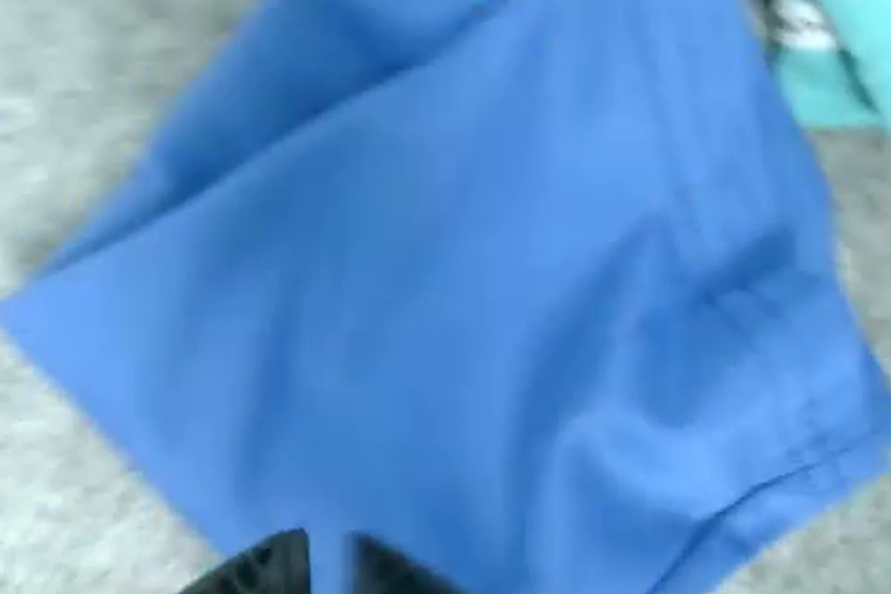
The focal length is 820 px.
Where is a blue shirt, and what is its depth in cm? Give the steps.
Pixel: (501, 307)
Endpoints: (243, 24), (759, 552)
Size in pixels = √((759 - 243)² + (552 - 24)²) = 738 px
Real size ≈ 17.3 cm
Depth = focal length · real size / size in pixels = 820 · 17.3 / 738 = 19.2 cm
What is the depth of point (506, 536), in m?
0.203
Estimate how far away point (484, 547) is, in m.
0.206
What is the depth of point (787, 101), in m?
0.190
